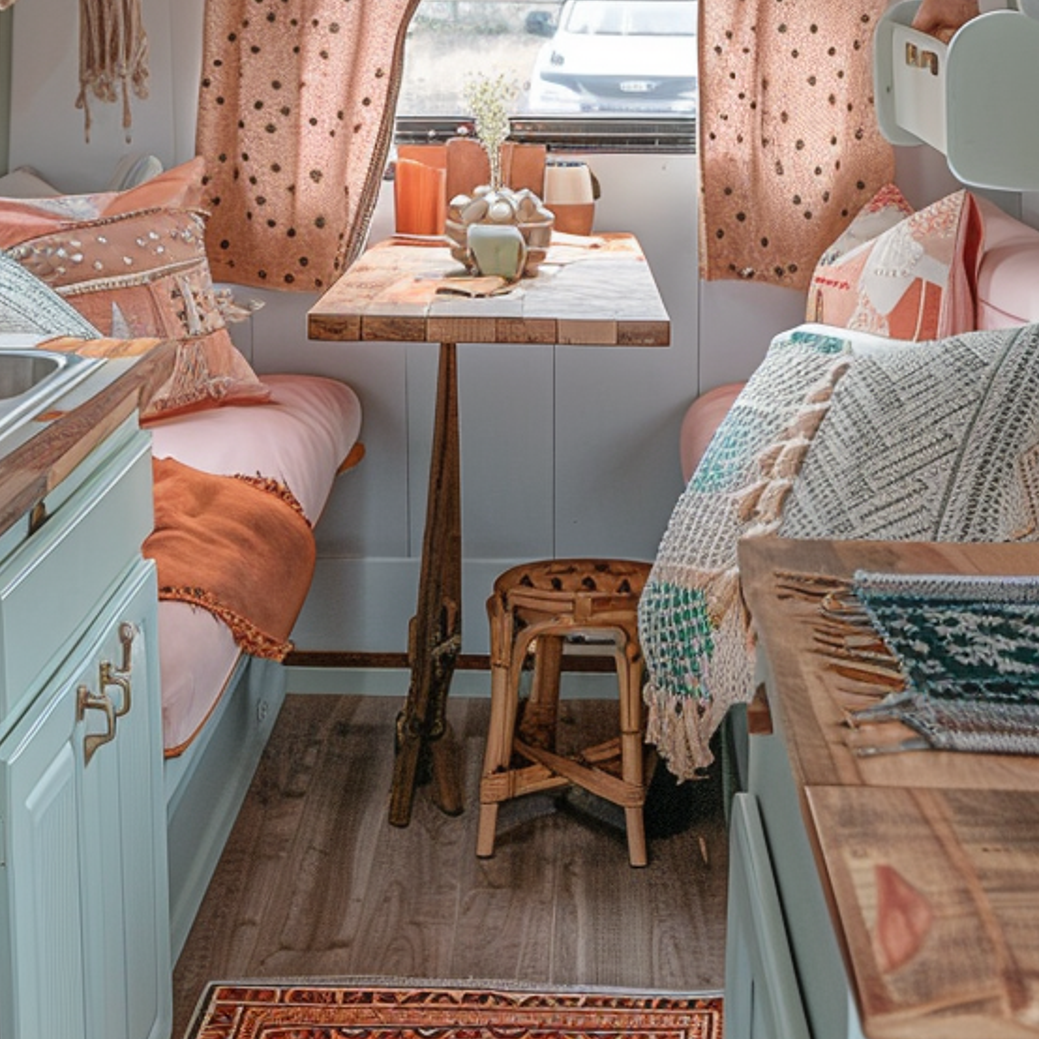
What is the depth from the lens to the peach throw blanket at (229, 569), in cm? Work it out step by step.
Edges: (242, 476), (243, 651)
Real size across the view ≈ 30.7 cm
Size in pixels = sqrt((243 - 242)^2 + (651 - 476)^2) = 175 px
Focal length ≈ 1890 px
Distance = focal length * real size / size in pixels = 1890 * 30.7 / 175 = 331.6 cm
